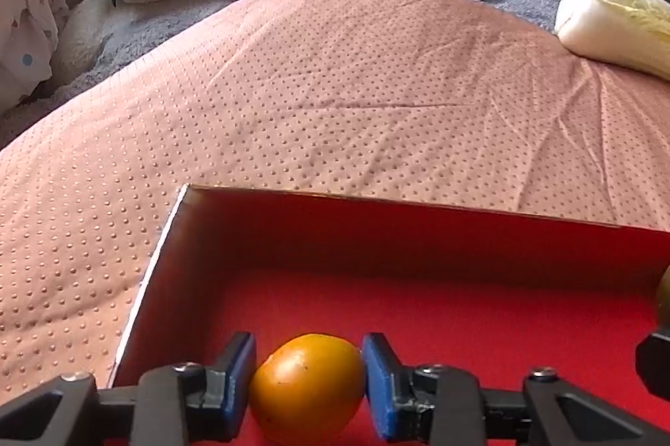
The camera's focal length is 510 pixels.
Query: Jaw opening for the orange fruit seen at (308, 386)?
A) 0.139m
B) 0.035m
C) 0.070m
D) 0.018m
Result: B)
Query: Could you tell me how far apart the red tray seen at (496, 295) and the pink bedspread seen at (312, 85) really are?
A) 0.352m
B) 0.178m
Result: B)
Query: How far away from the viewer does the orange fruit seen at (308, 386) sit?
A) 0.129m
B) 0.208m
Result: A)
Query: Depth estimate for the red tray seen at (496, 295), please.
A) 0.210m
B) 0.096m
C) 0.044m
Result: A)
